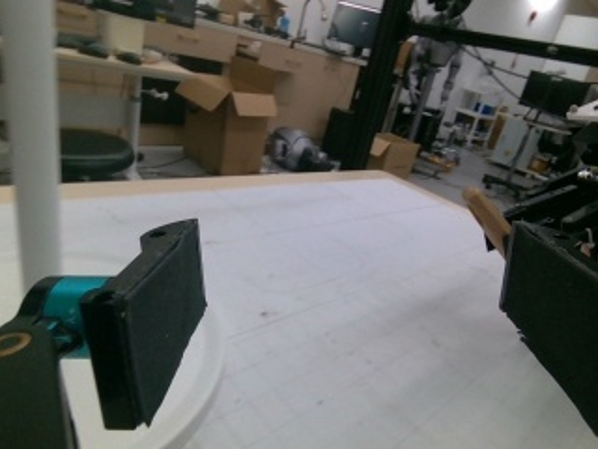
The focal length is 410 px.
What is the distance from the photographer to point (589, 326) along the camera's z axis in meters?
0.07

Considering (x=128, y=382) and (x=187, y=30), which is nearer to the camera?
(x=128, y=382)

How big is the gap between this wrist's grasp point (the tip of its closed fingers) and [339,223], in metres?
0.42

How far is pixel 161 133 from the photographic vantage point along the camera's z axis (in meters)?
2.71

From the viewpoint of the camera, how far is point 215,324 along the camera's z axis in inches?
11.41

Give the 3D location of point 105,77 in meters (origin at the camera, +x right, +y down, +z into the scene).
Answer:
(-0.940, -0.715, 2.000)

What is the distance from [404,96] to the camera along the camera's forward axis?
3.68m

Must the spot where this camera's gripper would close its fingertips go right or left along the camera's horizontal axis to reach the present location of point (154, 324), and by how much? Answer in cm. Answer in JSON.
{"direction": "left", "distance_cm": 4.0}

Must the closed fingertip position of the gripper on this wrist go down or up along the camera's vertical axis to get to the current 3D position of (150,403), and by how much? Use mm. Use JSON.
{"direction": "down", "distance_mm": 24}

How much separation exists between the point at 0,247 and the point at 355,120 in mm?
1395

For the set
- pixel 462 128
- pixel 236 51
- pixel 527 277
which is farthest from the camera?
pixel 462 128

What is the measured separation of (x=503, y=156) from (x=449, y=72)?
1.02 metres

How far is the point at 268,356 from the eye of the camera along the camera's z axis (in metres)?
0.28

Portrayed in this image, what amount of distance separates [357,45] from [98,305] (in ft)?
12.73

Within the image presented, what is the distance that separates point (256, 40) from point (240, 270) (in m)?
2.74

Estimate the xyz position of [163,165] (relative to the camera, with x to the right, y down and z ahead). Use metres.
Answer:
(-0.809, -0.353, 2.457)

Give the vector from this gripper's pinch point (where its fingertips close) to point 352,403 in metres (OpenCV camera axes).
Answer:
(0.021, 0.108, 0.148)

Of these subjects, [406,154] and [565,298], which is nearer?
[565,298]

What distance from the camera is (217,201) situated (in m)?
0.52

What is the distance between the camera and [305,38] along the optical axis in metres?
3.47

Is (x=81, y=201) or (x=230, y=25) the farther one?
(x=230, y=25)

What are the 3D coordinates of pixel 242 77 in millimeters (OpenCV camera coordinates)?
(-367, -950, 2635)

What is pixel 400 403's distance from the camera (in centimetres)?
26.9

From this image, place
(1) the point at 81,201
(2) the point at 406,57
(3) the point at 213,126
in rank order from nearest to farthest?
(1) the point at 81,201 < (3) the point at 213,126 < (2) the point at 406,57

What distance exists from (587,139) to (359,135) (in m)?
1.31

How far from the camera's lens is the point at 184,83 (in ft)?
8.05

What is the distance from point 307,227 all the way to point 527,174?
3.97 m
